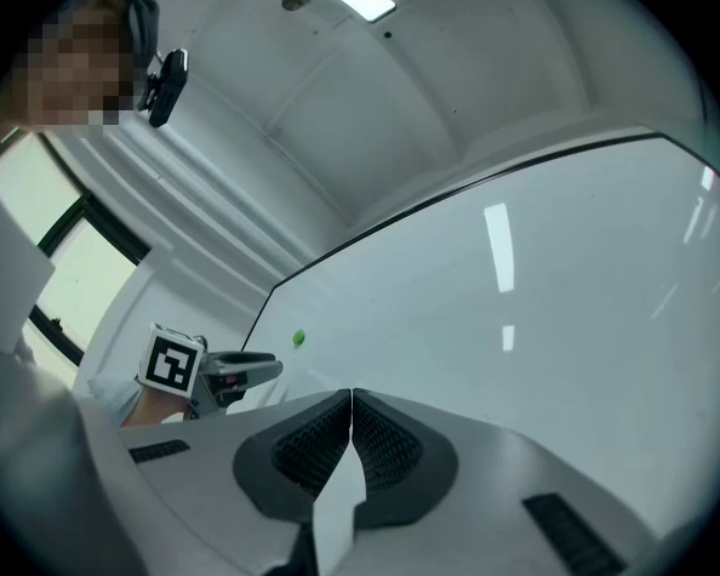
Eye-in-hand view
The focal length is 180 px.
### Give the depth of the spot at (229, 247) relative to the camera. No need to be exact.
Roughly 1.1 meters

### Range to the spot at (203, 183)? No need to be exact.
Roughly 0.7 meters

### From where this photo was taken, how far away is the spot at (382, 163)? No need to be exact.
Roughly 1.7 meters

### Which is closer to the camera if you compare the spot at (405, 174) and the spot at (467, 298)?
The spot at (467, 298)

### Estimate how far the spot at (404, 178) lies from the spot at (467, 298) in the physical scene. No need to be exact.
Roughly 2.0 meters

